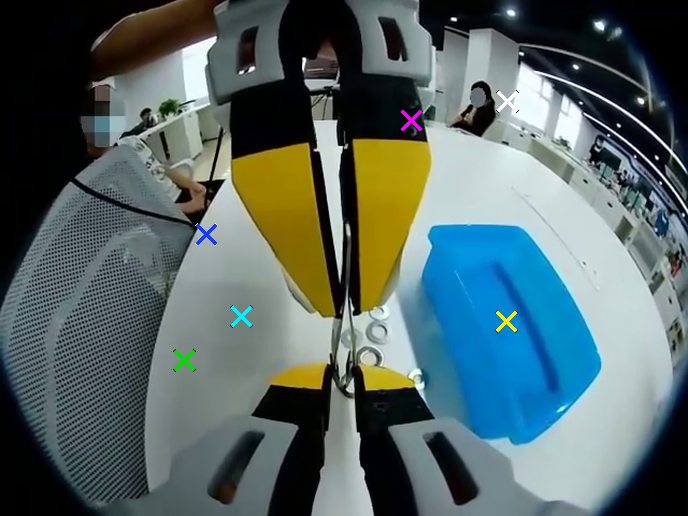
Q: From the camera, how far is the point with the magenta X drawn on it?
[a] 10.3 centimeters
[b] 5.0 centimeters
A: b
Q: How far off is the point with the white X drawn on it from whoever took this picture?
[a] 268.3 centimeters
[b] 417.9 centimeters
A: a
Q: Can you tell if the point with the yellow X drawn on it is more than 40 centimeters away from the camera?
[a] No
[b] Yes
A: a
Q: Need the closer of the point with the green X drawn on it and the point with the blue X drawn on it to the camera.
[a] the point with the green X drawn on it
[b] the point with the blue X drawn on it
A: a
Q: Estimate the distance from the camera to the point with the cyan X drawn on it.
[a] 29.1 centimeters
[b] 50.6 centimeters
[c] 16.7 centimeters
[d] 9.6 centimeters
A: c
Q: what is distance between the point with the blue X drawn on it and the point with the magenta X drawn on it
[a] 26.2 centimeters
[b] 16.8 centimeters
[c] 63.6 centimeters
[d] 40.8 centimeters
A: a
